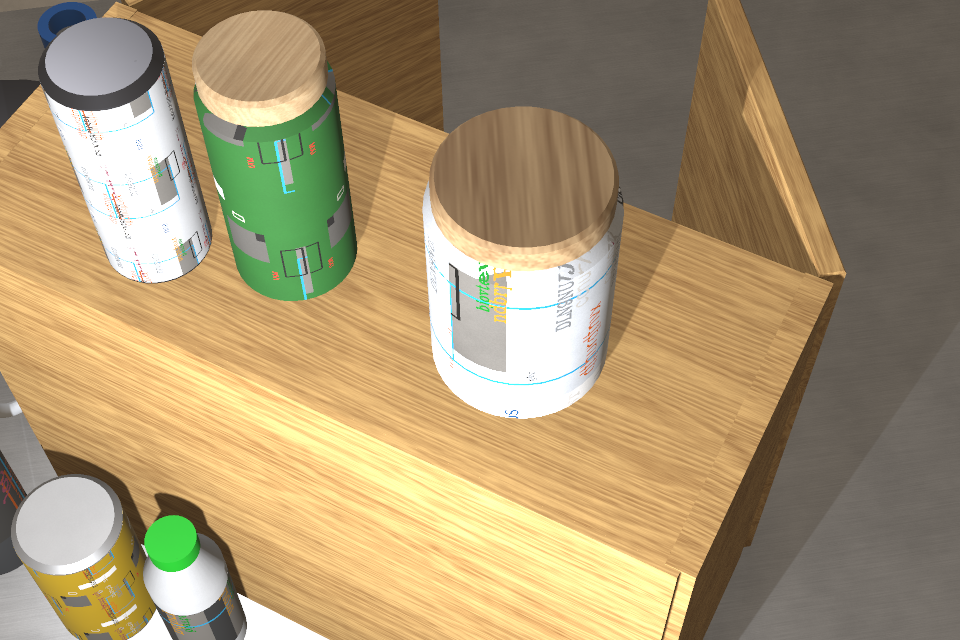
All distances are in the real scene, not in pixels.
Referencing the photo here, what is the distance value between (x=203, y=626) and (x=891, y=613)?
44.5cm

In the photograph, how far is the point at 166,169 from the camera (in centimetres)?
64.6

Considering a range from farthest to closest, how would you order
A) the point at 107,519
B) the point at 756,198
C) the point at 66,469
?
the point at 66,469, the point at 107,519, the point at 756,198

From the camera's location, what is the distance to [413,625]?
840mm

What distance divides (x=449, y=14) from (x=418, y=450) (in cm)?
68.3

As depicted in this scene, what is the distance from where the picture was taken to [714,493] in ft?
2.109

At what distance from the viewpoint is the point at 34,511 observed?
86.3cm

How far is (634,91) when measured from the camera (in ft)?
3.958

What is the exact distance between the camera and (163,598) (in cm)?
85.5

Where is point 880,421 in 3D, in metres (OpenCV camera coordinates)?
(0.286, 0.072, 1.031)

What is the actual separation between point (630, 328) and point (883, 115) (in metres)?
0.587

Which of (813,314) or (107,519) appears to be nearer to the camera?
(813,314)

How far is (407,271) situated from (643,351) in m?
0.122

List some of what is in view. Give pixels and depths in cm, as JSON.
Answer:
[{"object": "jar", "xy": [276, 152], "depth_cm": 60.4}]

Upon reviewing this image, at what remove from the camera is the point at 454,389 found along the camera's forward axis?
0.662 m

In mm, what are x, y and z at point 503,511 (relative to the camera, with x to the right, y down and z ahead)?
(11, 87, 655)

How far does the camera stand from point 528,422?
0.664 m
